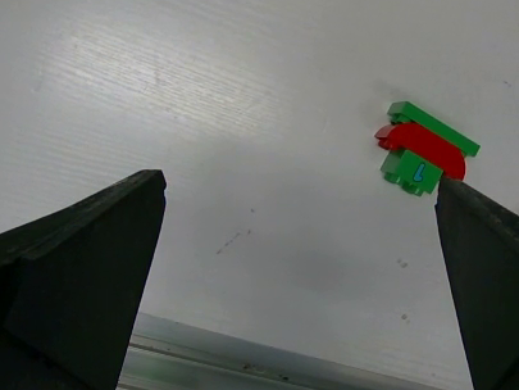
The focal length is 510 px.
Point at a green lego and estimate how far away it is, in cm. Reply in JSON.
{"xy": [401, 112], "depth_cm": 34.8}
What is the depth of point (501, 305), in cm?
9.6
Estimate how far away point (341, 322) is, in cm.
36.5
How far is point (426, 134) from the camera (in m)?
0.347
